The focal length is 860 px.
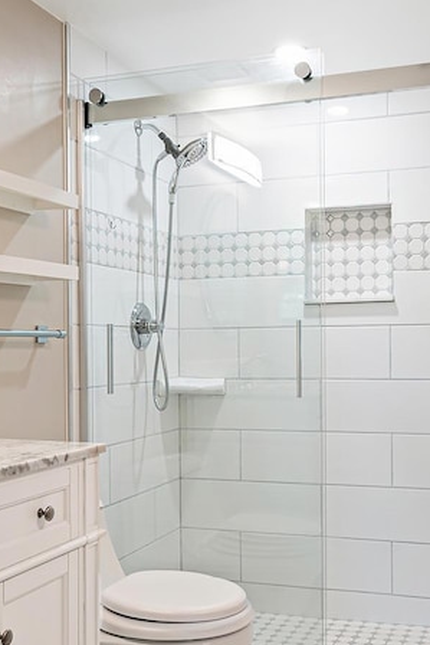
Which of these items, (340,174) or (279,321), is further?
(340,174)

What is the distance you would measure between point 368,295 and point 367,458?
67 cm

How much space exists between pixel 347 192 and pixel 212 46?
2.68 ft

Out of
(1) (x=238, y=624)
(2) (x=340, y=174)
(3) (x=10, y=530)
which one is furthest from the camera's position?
(2) (x=340, y=174)

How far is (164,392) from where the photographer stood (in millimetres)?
2850

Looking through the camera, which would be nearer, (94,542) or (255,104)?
(94,542)

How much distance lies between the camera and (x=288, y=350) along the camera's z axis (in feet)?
8.85

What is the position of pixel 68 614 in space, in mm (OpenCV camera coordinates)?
(-299, 598, 1803)

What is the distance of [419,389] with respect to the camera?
11.3 ft

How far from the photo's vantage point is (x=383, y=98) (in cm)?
349

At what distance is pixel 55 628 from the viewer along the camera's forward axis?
1760 millimetres

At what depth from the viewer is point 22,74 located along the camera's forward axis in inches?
107

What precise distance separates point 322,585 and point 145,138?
5.11 feet

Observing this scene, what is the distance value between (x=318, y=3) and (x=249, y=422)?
1.37 meters

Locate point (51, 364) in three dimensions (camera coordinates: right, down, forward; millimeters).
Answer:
(-532, 137, 2843)

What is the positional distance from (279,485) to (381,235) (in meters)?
1.27

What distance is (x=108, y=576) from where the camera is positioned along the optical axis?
258 cm

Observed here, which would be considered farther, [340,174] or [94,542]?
[340,174]

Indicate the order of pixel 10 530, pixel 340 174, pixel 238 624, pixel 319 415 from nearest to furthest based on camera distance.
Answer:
pixel 10 530
pixel 238 624
pixel 319 415
pixel 340 174

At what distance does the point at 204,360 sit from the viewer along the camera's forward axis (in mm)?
2775

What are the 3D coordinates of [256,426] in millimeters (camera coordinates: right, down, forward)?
(135, 330, 2741)

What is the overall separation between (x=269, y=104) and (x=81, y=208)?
29.0 inches

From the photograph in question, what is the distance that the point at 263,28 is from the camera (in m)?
2.98
